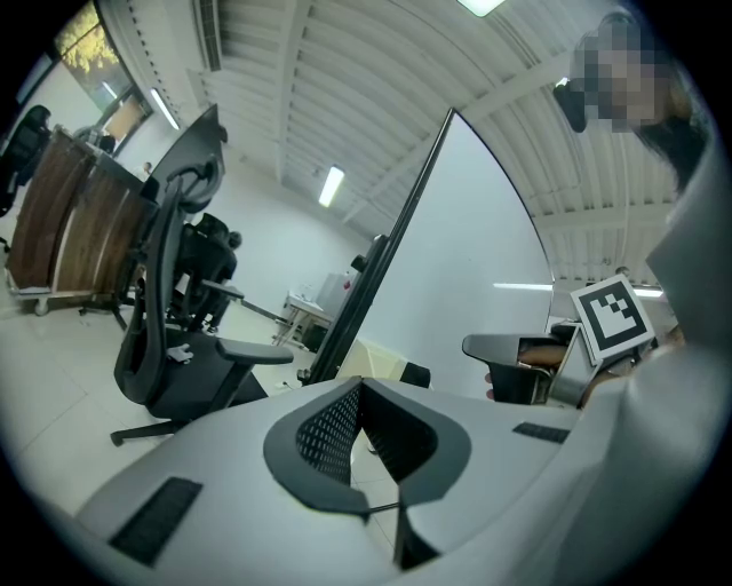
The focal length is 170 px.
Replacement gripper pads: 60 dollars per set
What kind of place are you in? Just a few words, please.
An indoor office or workspace
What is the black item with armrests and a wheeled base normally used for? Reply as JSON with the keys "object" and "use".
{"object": "office chair", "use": "sitting on, usually at a desk"}
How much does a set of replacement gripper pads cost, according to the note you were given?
A set of replacement gripper pads costs 60 dollars.
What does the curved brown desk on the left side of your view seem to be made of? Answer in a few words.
Wood, or a wood-look finish
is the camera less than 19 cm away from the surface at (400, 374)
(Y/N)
N
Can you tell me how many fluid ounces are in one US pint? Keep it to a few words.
16 fluid ounces
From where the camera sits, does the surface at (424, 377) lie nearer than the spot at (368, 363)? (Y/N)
N
